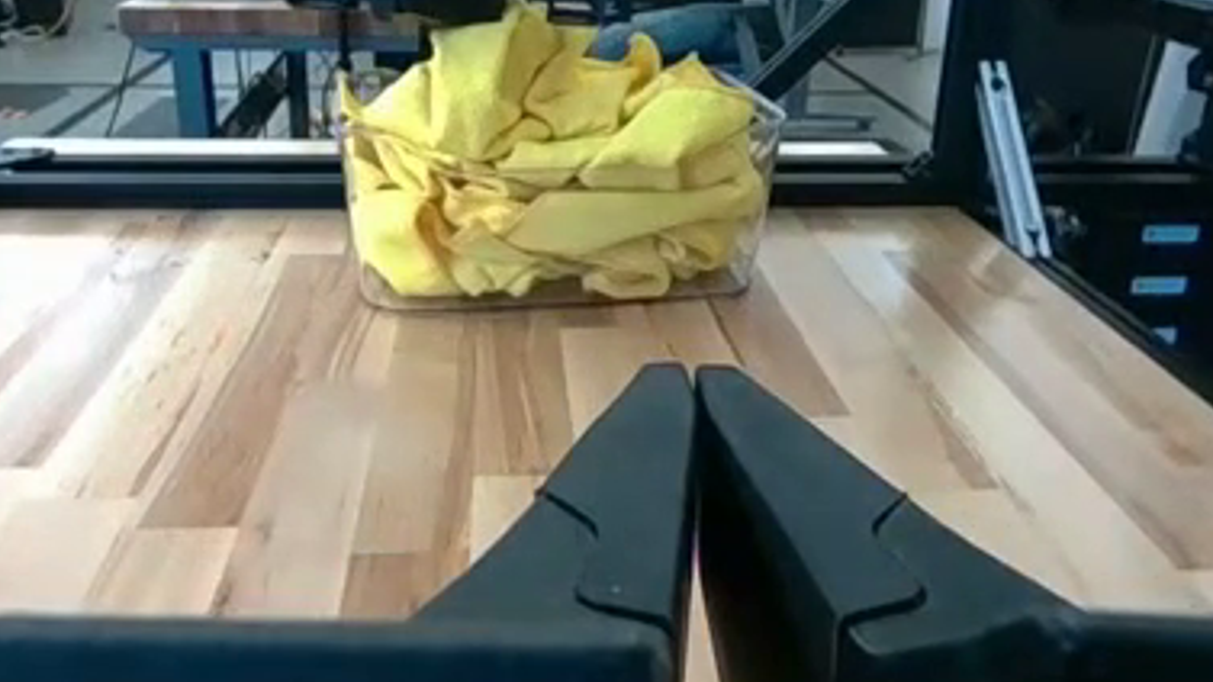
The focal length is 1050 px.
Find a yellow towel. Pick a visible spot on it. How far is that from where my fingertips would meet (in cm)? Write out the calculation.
Where the fingertips would meet: pixel (702, 420), depth ≈ 11.0 cm
Yellow towel: pixel (551, 165), depth ≈ 56.0 cm
Ahead = object depth - fingertip depth = 56.0 - 11.0 = 45.0 cm
Right of the fingertips ≈ -3.9 cm
Down from the fingertips ≈ -5.8 cm
Distance = √(ahead² + right² + down²) = √(45.0² + (-3.9)² + (-5.8)²) = 45.5 cm
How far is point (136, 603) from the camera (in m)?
0.356
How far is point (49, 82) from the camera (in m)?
4.225
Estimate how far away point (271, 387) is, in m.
0.500
